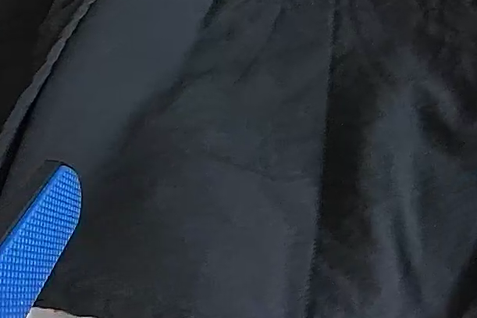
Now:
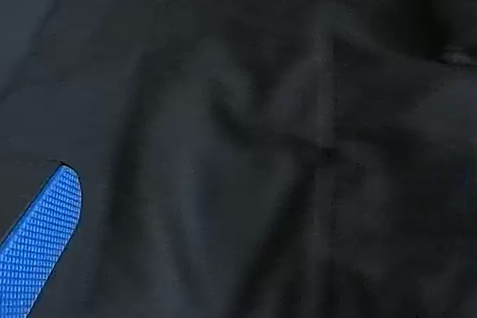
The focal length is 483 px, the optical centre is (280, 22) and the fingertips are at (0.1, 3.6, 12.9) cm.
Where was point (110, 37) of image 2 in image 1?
[296, 36]
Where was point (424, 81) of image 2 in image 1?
out of view
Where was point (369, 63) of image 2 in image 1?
out of view
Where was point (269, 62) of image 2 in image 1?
[470, 76]
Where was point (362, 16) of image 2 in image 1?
out of view
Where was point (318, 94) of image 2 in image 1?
out of view
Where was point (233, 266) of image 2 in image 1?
[451, 265]
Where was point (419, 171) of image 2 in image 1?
out of view
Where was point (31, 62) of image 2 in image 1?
[204, 50]
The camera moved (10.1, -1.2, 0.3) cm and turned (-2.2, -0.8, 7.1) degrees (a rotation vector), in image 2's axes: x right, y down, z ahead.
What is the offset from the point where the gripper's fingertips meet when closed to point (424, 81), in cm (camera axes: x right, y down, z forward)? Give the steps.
Same point in image 1: out of view, so can't triangulate
Depth: about 18.5 cm
Right of the camera: about 5.7 cm
Down from the camera: about 2.4 cm
Offset = (right, down, depth) - fingertips = (5.7, 2.4, 18.5) - (0.1, 3.6, 12.9) = (5.6, -1.2, 5.6) cm
Between the fingers? no
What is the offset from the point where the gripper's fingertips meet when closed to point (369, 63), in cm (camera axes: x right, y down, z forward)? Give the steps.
Same point in image 1: out of view, so can't triangulate
Depth: about 19.7 cm
Right of the camera = (x - centre x) * depth / focal length = (369 - 280) * 19.7 / 483 = 3.6 cm
Down from the camera = (y - centre y) * depth / focal length = (63 - 22) * 19.7 / 483 = 1.7 cm
Offset = (right, down, depth) - fingertips = (3.6, 1.7, 19.7) - (0.1, 3.6, 12.9) = (3.5, -1.9, 6.8) cm
Between the fingers? no
